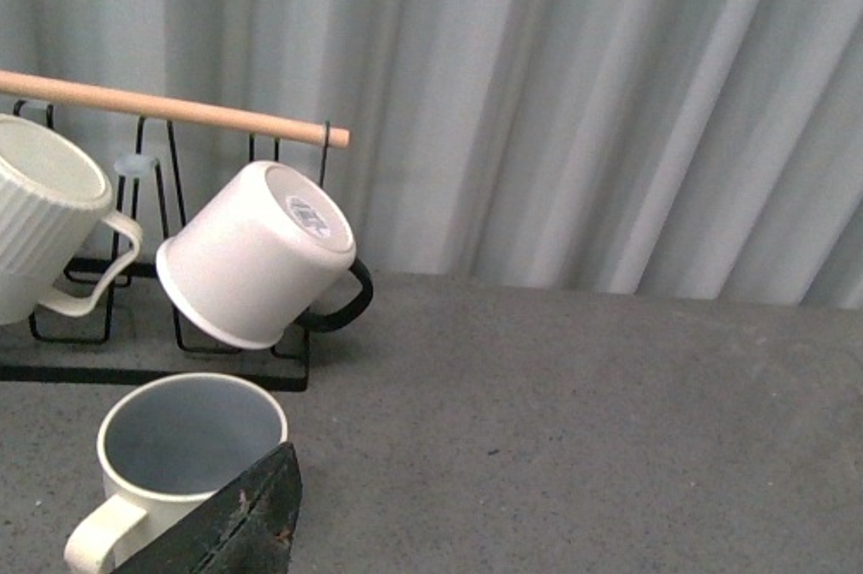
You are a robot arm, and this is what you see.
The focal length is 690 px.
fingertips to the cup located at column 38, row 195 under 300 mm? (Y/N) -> N.
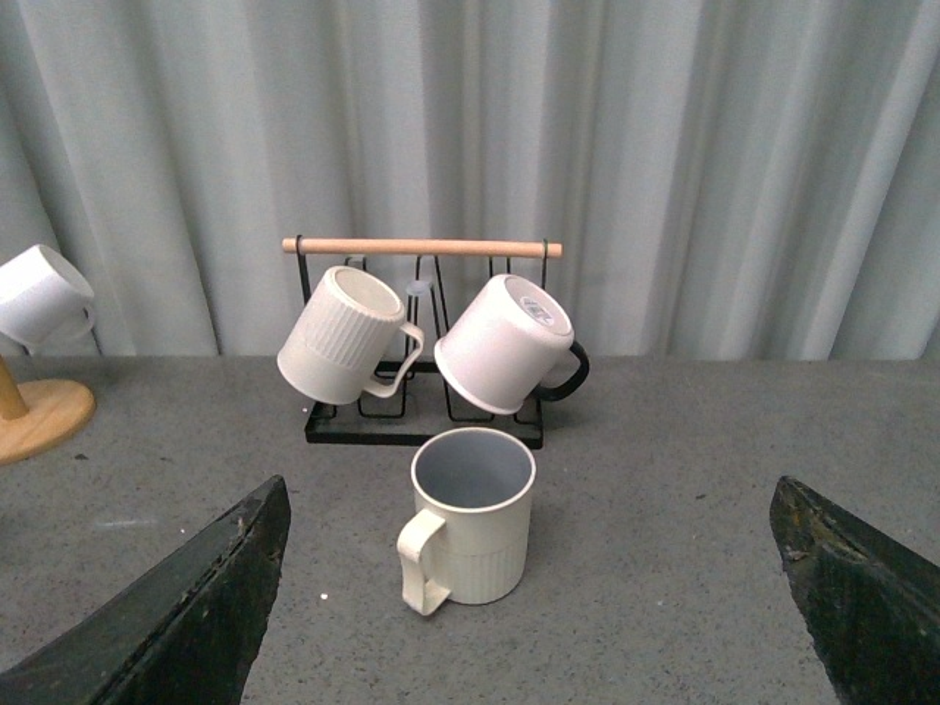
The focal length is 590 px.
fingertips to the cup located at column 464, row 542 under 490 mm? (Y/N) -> Y.
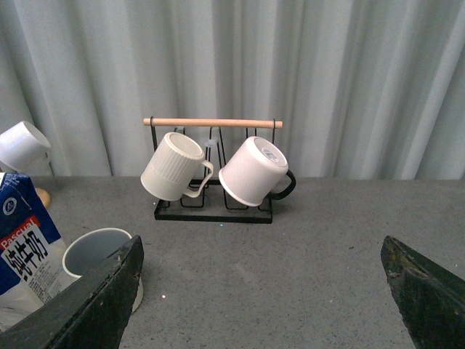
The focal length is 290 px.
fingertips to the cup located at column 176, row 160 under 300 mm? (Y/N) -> N.
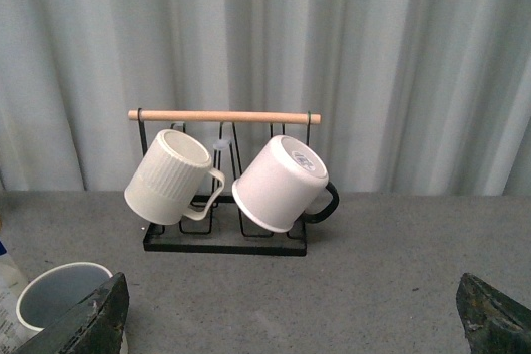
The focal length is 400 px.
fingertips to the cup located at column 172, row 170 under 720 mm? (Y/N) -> Y.
